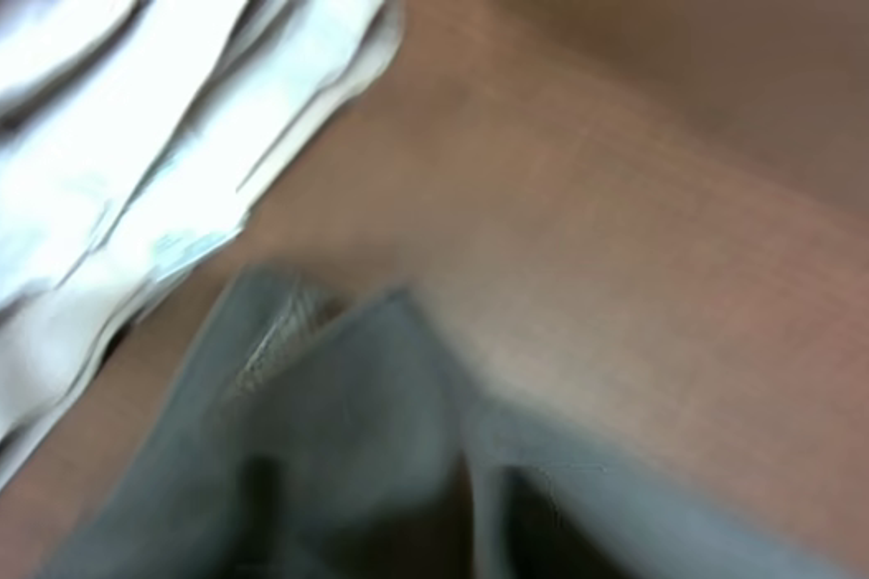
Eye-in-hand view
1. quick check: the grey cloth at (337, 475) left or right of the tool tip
Left.
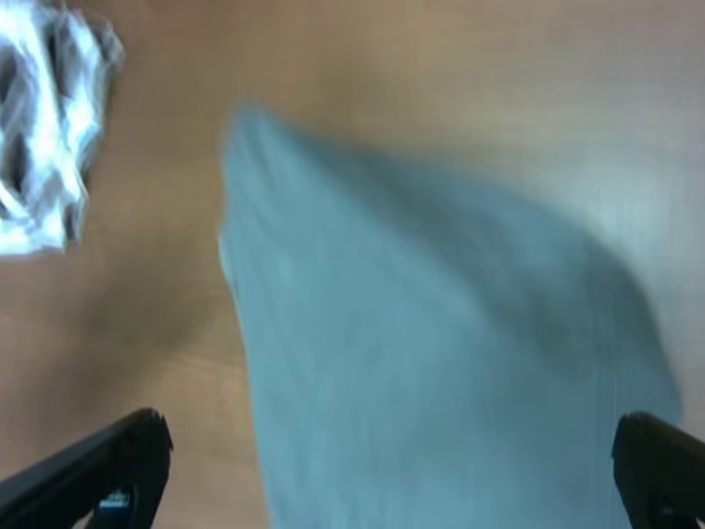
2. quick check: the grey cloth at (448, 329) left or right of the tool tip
Right.
